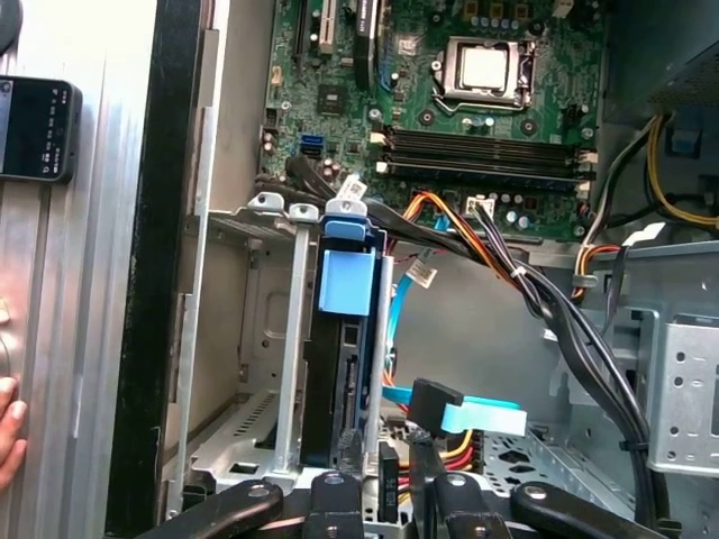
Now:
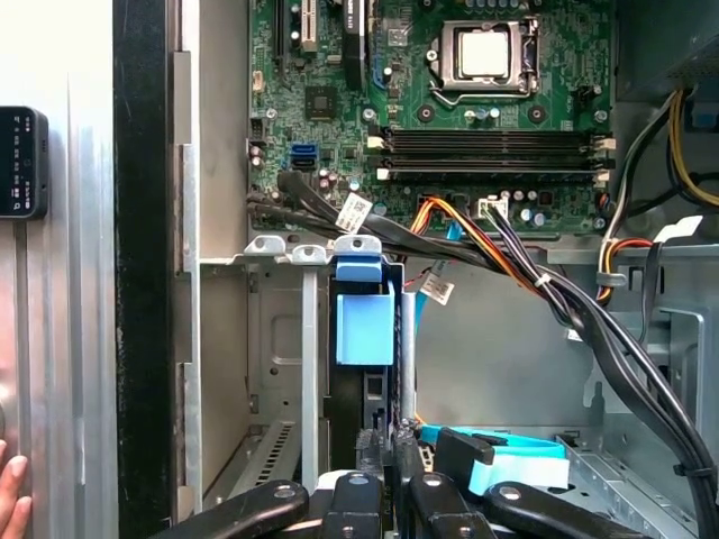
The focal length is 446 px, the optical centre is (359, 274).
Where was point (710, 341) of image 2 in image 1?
[663, 335]
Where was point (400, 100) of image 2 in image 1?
[404, 103]
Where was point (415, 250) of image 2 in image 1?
[404, 235]
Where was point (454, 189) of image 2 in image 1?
[447, 188]
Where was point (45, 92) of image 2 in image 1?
[83, 70]
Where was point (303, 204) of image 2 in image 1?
[306, 186]
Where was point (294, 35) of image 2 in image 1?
[313, 37]
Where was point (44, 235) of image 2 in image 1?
[66, 200]
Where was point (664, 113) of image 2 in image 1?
[644, 135]
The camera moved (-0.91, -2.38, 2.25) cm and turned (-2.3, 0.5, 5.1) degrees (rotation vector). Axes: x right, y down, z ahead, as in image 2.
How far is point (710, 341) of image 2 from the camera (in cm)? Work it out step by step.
In image 1: (663, 335)
Lens distortion: small
Corrected for the turn = (663, 335) rotated by (2.3, -0.5, -5.1) degrees = (660, 290)
Shift in y = 290 − 341 = -51 px
Pixels from centre = 290 − 274 = 16 px
Depth = (focal length × move down − pixels from centre × move ahead) / shift = (446 × (-2.38) − 16 × 2.25) / (-51) = (-1061.48 − 36) / (-51) = -1097.48 / (-51) = 21.5 cm
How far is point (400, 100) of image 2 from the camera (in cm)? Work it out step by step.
In image 1: (404, 103)
Lens distortion: small
Corrected for the turn = (404, 103) rotated by (2.3, -0.5, -5.1) degrees = (384, 79)
Shift in y = 79 − 100 = -21 px
Pixels from centre = 79 − 274 = -195 px
Depth = (focal length × move down − pixels from centre × move ahead) / shift = (446 × (-2.38) − (-195) × 2.25) / (-21) = (-1061.48 − (-438.75)) / (-21) = -622.73 / (-21) = 29.7 cm
